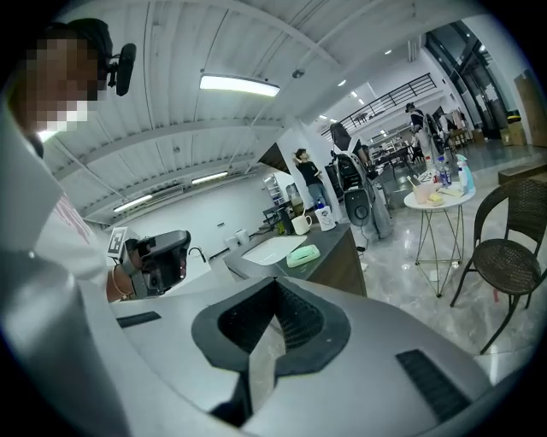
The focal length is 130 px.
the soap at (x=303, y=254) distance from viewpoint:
0.461 m
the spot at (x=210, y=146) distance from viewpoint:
2.815 m
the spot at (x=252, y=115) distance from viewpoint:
2.403 m
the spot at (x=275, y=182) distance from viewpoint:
5.303 m
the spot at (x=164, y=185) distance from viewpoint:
3.275 m
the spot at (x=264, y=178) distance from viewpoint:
5.798 m
